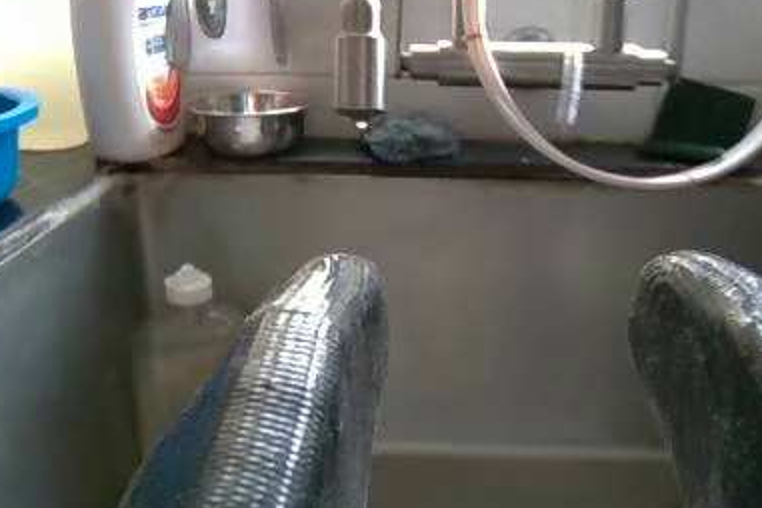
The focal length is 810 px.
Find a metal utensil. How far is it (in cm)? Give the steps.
Pixel: (245, 121)
Opposite edges: (195, 124), (303, 124)
Size in pixels = 303 - 195 = 108 px
Real size ≈ 7.4 cm
Distance from the camera = focal length · real size / size in pixels = 810 · 7.4 / 108 = 55.5 cm
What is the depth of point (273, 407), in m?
0.063
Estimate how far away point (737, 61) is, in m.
0.576
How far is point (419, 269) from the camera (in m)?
0.568
